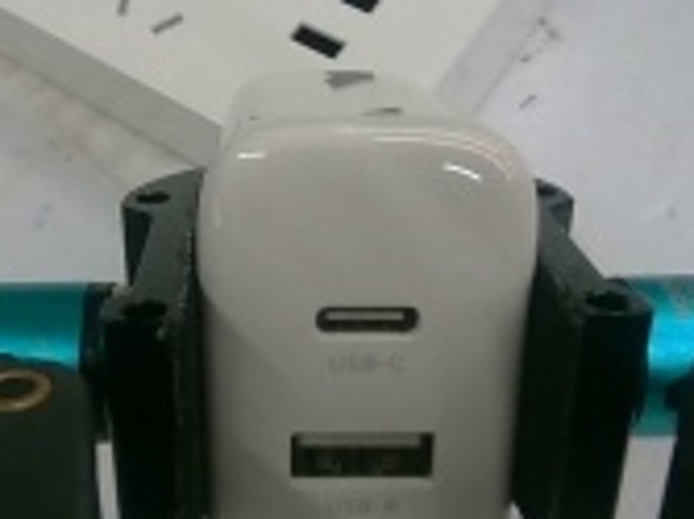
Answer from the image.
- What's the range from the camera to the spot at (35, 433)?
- 68 mm
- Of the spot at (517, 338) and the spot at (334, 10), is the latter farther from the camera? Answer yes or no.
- Yes
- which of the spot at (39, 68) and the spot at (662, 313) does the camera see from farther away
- The spot at (39, 68)
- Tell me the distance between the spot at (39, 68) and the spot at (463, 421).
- 183 mm
